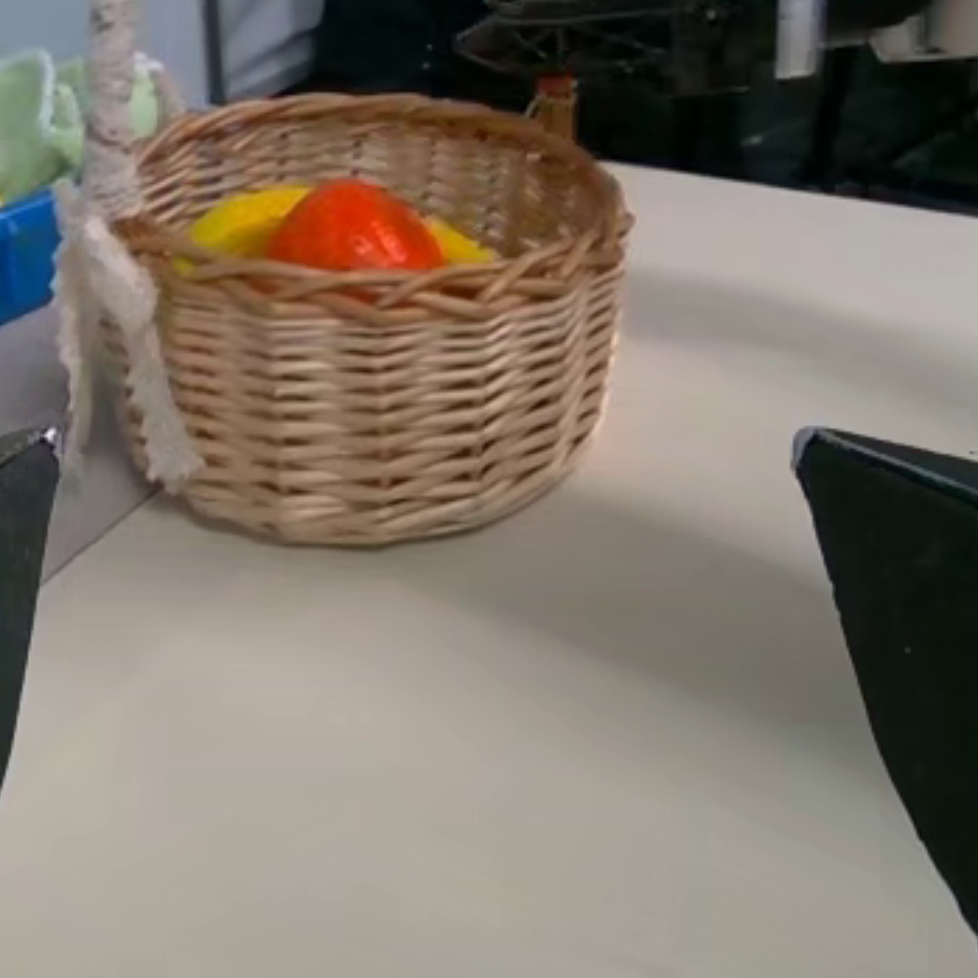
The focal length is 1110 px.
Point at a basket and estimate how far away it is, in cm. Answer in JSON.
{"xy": [315, 407], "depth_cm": 34.1}
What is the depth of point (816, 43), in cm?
32.2
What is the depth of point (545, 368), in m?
0.357
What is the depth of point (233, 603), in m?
0.353
